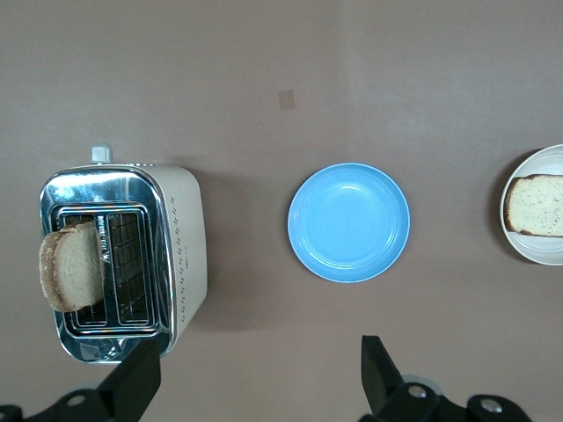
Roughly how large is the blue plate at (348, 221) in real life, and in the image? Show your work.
Physical span ≈ 19.9 cm
Opposite edges: (288, 222), (409, 222)
Span in the image = 409 - 288 = 121 px
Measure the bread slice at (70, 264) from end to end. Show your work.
Physical span ≈ 9.8 cm
Opposite edges: (66, 227), (76, 311)
Span in the image = √((76 - 66)² + (311 - 227)²) = 85 px
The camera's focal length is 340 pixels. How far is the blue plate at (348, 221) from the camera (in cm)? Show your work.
Distance = focal length × physical span / span in the image = 340 × 19.9 / 121 = 55.9 cm
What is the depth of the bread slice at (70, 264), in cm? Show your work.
Distance = focal length × physical span / span in the image = 340 × 9.8 / 85 = 39.2 cm
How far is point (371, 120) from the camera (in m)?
0.557
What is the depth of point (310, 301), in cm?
60.1
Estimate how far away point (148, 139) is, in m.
0.565
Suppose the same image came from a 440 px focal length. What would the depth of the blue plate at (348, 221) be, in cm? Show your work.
Distance = focal length × physical span / span in the image = 440 × 19.9 / 121 = 72.4 cm
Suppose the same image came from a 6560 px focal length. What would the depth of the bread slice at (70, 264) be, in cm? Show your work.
Distance = focal length × physical span / span in the image = 6560 × 9.8 / 85 = 756.3 cm
